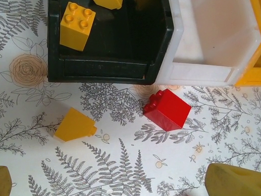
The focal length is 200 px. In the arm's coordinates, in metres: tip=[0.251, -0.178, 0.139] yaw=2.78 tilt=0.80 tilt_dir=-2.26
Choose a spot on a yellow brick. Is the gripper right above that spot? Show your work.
Yellow brick: at (74, 125)
Going straight down, the gripper lands at: (70, 167)
Offset right in the image ≈ -0.002 m
Offset up in the image ≈ 0.039 m
Image right, in the arm's axes = (cos(yaw), sin(yaw)) = (cos(2.78), sin(2.78)) = (-0.935, 0.354)
Image up, in the arm's axes = (-sin(yaw), cos(yaw)) = (-0.354, -0.935)
Move = offset right × image right + offset up × image up = -0.002 × (-0.935, 0.354) + 0.039 × (-0.354, -0.935) = (-0.012, -0.037) m
New position = tip + move = (0.251, -0.178) + (-0.012, -0.037) = (0.239, -0.215) m
Distance to move = √((-0.012)² + (-0.037)²) = 0.039 m
Lined up (within 0.02 m)? 0.039 ≥ 0.02, so no
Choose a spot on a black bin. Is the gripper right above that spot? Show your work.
Black bin: at (107, 71)
Going straight down, the gripper lands at: (70, 167)
Offset right in the image ≈ 0.031 m
Offset up in the image ≈ 0.097 m
Image right, in the arm's axes = (cos(yaw), sin(yaw)) = (cos(2.78), sin(2.78)) = (-0.935, 0.354)
Image up, in the arm's axes = (-sin(yaw), cos(yaw)) = (-0.354, -0.935)
Move = offset right × image right + offset up × image up = 0.031 × (-0.935, 0.354) + 0.097 × (-0.354, -0.935) = (-0.063, -0.080) m
New position = tip + move = (0.251, -0.178) + (-0.063, -0.080) = (0.188, -0.258) m
Distance to move = √((-0.063)² + (-0.080)²) = 0.102 m
Lined up (within 0.02 m)? 0.102 ≥ 0.02, so no
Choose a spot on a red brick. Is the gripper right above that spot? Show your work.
Red brick: at (167, 109)
Going straight down, the gripper lands at: (70, 167)
Offset right in the image ≈ 0.103 m
Offset up in the image ≈ 0.061 m
Image right, in the arm's axes = (cos(yaw), sin(yaw)) = (cos(2.78), sin(2.78)) = (-0.935, 0.354)
Image up, in the arm's axes = (-sin(yaw), cos(yaw)) = (-0.354, -0.935)
Move = offset right × image right + offset up × image up = 0.103 × (-0.935, 0.354) + 0.061 × (-0.354, -0.935) = (-0.118, -0.021) m
New position = tip + move = (0.251, -0.178) + (-0.118, -0.021) = (0.133, -0.199) m
Distance to move = √((-0.118)² + (-0.021)²) = 0.120 m
Lined up (within 0.02 m)? 0.120 ≥ 0.02, so no
